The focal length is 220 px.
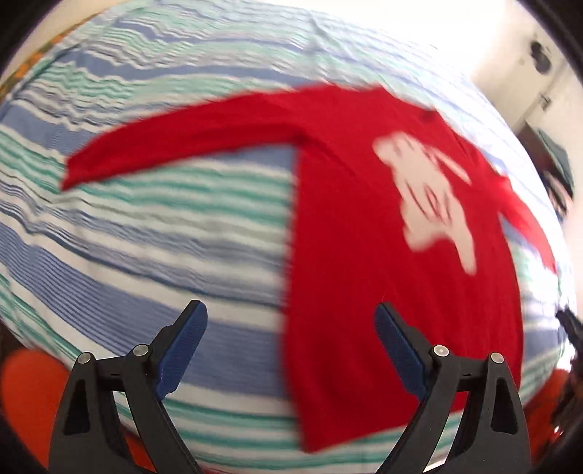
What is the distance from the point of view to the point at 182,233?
18.3cm

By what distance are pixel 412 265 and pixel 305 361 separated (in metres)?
0.134

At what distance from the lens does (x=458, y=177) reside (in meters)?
0.278

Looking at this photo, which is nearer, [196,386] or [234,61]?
[196,386]

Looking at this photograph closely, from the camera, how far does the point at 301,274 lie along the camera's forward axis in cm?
17.9

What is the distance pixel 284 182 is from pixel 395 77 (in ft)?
1.622

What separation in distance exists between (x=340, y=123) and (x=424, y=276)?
0.225m

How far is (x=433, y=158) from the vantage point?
0.931 feet

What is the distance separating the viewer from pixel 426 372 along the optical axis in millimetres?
58

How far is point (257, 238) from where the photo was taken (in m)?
0.190

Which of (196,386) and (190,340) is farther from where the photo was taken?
(196,386)

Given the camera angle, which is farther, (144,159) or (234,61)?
(234,61)

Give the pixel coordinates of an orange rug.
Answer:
[25, 387]

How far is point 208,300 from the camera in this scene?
0.532 ft

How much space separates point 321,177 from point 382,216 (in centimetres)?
7.5

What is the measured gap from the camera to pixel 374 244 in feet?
0.647

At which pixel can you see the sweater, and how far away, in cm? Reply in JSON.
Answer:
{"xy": [383, 237], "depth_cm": 20.2}

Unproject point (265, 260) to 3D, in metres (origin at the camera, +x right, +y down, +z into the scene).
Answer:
(-0.020, 0.016, 0.183)

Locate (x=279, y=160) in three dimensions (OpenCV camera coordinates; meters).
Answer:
(-0.011, -0.088, 0.231)
